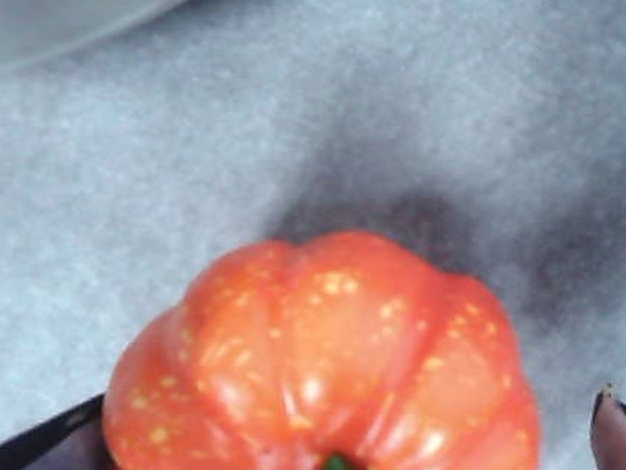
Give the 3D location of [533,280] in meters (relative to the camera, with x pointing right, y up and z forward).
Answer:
(0.049, -0.010, 0.148)

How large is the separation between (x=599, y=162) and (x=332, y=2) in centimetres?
6.7

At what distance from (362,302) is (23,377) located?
11.3 cm

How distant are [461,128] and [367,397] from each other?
3.04 inches

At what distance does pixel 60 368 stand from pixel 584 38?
0.14 metres

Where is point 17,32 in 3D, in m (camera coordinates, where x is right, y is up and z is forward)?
(-0.056, 0.038, 0.136)

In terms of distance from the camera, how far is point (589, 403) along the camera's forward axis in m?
0.15

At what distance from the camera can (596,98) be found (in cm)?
14.2

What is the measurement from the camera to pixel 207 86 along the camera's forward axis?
157 mm

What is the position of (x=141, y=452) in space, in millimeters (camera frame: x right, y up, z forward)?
(-24, -31, 96)

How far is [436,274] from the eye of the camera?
0.11 metres

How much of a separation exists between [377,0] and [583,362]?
9.2cm

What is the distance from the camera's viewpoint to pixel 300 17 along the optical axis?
0.15m

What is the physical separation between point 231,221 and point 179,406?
6.9 cm

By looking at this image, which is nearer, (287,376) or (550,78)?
(287,376)

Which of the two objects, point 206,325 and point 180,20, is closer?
point 206,325

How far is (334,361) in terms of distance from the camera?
0.301 ft

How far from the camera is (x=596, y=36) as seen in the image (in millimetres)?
141

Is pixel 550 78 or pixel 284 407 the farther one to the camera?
pixel 550 78

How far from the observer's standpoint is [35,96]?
0.16 metres

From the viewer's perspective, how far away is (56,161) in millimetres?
165
